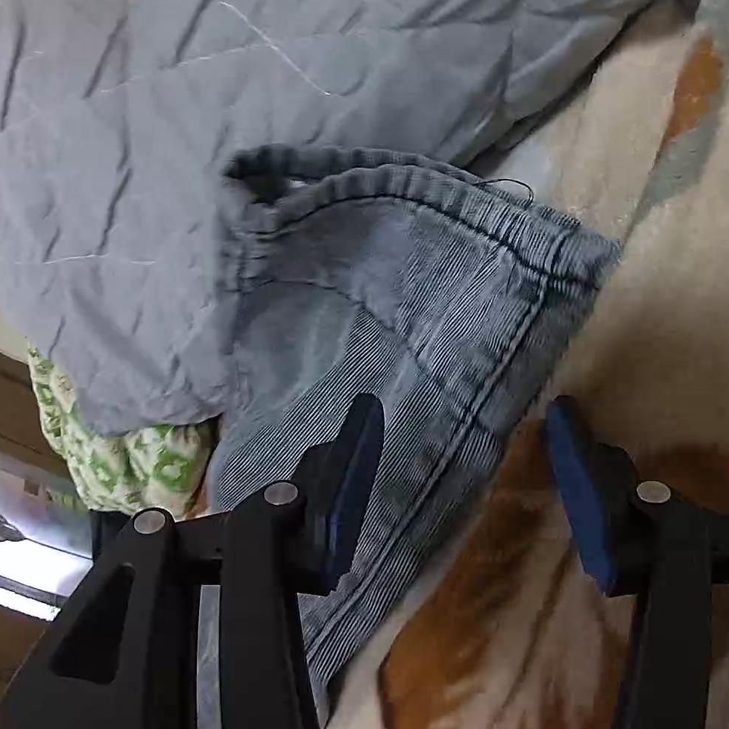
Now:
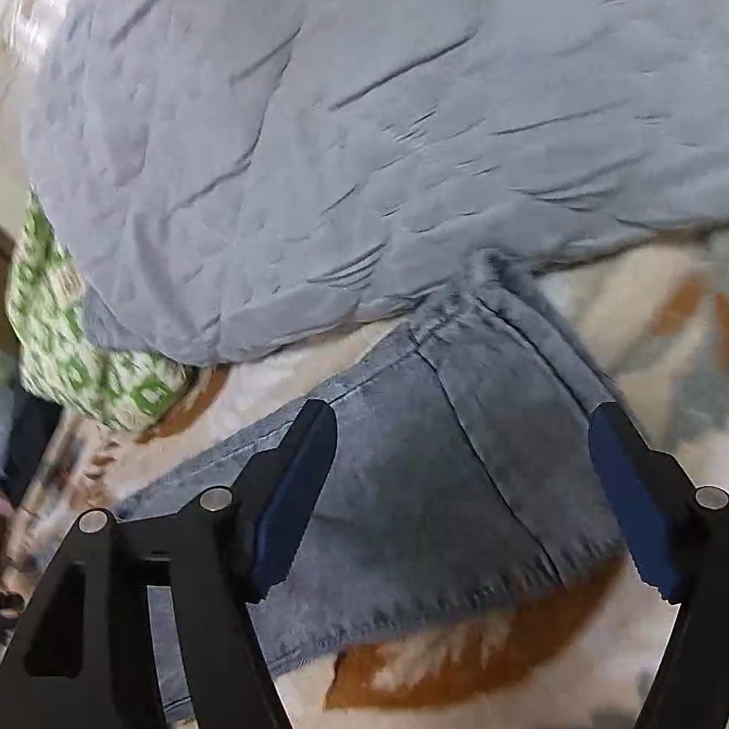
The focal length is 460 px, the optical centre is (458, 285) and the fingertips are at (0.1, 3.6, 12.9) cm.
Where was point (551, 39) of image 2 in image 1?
out of view
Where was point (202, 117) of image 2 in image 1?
[82, 148]
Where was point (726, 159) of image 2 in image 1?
out of view
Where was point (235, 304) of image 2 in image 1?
[183, 333]
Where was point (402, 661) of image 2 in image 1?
[473, 708]
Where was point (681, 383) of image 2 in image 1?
out of view
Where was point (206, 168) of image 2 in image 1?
[102, 195]
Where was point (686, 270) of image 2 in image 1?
[685, 44]
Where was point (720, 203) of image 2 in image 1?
out of view
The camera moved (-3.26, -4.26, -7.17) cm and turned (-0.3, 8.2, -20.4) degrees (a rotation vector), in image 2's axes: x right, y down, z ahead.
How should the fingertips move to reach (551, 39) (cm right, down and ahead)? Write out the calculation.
Same point in image 1: out of view, so can't triangulate
Depth ≈ 15.9 cm
Right of the camera ≈ 3.6 cm
Down from the camera ≈ -9.6 cm
From the fingertips = (right, down, depth) - fingertips = (3.6, -9.6, 15.9) - (0.1, 3.6, 12.9) = (3.5, -13.2, 3.0) cm
Between the fingers? no
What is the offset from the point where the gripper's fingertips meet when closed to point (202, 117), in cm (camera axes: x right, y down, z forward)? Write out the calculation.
Same point in image 1: (82, 148)
Lens distortion: too large to triangulate
Depth ≈ 20.5 cm
Right of the camera ≈ -13.6 cm
Down from the camera ≈ -8.9 cm
From the fingertips = (right, down, depth) - fingertips = (-13.6, -8.9, 20.5) - (0.1, 3.6, 12.9) = (-13.7, -12.5, 7.6) cm
Between the fingers? no
